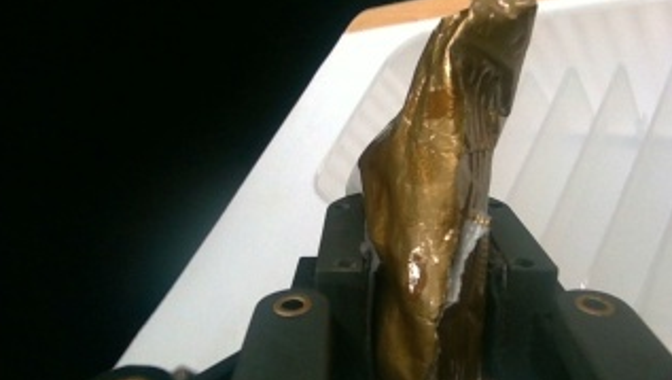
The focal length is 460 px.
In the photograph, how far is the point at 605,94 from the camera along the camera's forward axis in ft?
0.803

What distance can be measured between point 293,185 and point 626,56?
13.25 inches

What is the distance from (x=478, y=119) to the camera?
0.077m

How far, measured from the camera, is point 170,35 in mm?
552

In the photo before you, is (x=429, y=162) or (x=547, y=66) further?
(x=547, y=66)

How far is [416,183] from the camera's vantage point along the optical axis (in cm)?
7.6

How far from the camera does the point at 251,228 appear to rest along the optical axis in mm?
497

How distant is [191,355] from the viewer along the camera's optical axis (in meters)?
0.438

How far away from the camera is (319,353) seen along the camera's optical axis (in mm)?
62

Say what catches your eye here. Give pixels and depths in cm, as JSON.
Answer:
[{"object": "gold bag", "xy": [435, 228], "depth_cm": 7.3}]

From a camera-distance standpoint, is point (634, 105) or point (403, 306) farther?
point (634, 105)

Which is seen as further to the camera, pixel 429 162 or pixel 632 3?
pixel 632 3

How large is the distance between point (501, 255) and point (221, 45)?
0.570 meters

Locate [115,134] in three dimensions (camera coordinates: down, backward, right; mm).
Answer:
(-60, -526, -239)

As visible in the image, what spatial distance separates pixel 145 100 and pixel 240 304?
0.265 meters

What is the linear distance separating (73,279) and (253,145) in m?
0.258

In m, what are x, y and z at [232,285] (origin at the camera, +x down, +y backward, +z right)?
(0.094, -0.460, -0.101)

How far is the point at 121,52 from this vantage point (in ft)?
1.710
